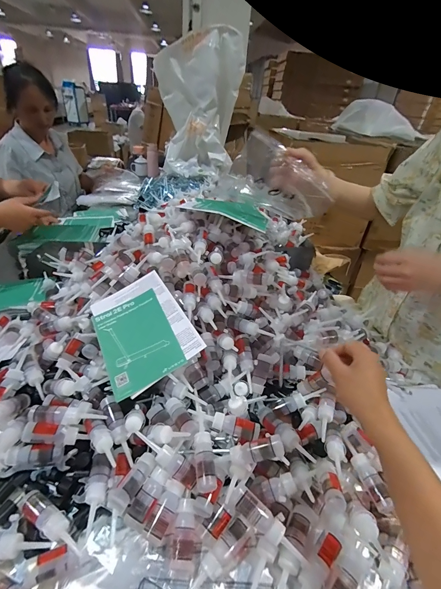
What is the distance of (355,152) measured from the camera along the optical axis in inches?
57.80

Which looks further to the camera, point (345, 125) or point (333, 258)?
point (345, 125)

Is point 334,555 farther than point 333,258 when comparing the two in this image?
No

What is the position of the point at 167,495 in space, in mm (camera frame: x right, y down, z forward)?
(-71, 268, 391)

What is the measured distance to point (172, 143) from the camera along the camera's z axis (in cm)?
148.3

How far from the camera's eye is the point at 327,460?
1.442 feet

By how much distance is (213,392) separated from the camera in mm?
496

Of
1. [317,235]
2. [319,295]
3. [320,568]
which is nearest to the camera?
[320,568]

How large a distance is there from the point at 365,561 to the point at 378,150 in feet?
5.245

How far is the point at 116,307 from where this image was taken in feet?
1.823

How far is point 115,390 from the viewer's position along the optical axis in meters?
0.463

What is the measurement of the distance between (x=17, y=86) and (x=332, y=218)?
1.539 meters

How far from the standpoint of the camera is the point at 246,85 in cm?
155.6

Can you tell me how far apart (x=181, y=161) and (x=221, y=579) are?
154.2 cm

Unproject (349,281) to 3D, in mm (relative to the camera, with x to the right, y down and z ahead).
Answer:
(789, -81, 1789)

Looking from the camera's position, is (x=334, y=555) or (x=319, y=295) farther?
(x=319, y=295)

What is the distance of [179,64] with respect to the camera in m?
1.369

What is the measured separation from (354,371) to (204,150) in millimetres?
1415

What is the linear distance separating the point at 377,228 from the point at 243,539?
5.466ft

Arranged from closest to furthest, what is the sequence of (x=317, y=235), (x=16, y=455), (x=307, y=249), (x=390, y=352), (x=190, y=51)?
(x=16, y=455) < (x=390, y=352) < (x=307, y=249) < (x=190, y=51) < (x=317, y=235)

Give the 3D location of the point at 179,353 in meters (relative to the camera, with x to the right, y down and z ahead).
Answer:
(-0.067, 0.097, 0.478)

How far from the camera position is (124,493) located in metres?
0.367

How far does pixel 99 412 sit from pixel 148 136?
2544mm
